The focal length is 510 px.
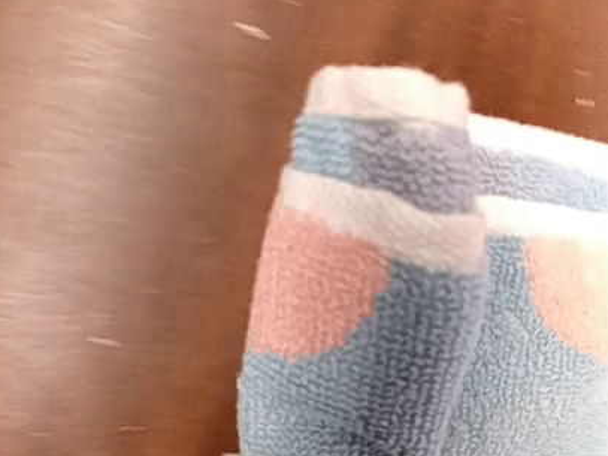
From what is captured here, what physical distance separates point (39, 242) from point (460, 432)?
9.4 cm

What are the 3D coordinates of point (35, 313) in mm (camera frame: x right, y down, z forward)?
(-51, 16, 87)

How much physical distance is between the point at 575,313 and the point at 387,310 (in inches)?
1.92

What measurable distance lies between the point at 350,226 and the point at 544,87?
5.5 cm

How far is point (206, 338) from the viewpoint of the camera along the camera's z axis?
9.2cm

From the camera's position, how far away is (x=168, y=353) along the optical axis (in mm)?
91

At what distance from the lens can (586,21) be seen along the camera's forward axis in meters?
0.103

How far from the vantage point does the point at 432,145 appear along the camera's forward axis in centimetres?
9.6

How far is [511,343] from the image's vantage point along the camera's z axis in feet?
0.332

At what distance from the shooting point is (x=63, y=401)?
8.8 centimetres

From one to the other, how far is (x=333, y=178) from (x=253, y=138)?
0.017m

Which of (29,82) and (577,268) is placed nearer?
(29,82)

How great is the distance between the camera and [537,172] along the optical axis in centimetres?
10.3

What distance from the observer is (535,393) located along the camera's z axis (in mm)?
103

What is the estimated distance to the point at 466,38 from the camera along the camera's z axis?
98 millimetres

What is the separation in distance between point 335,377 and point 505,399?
1.64 inches

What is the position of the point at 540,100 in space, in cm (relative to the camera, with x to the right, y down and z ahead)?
(5.2, -2.8, 10.1)

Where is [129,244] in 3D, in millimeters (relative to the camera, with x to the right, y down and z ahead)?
(-32, 3, 89)
